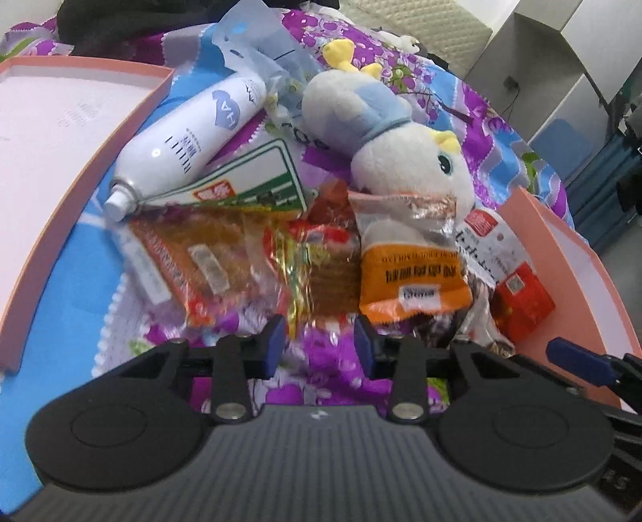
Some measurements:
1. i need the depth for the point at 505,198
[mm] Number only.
591
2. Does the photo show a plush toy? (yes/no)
yes
